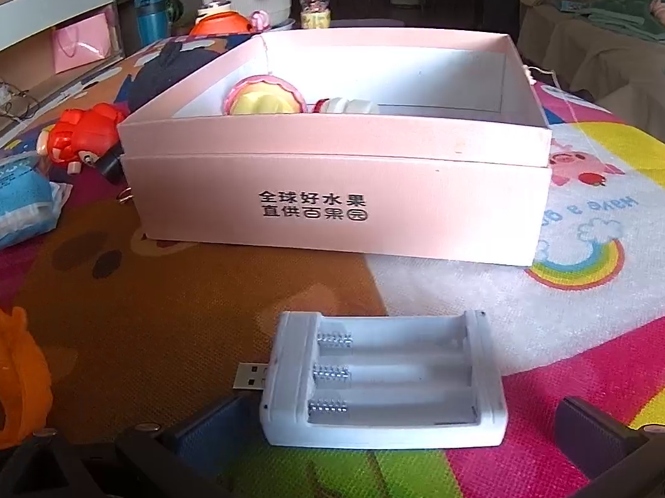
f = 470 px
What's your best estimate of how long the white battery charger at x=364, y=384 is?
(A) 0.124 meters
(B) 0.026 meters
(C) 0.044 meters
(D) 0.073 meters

(D)

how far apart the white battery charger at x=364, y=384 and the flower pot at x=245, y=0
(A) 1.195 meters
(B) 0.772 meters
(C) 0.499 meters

(A)

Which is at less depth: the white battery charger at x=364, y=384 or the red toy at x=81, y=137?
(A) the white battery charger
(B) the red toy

(A)

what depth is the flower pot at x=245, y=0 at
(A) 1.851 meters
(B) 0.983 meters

(B)

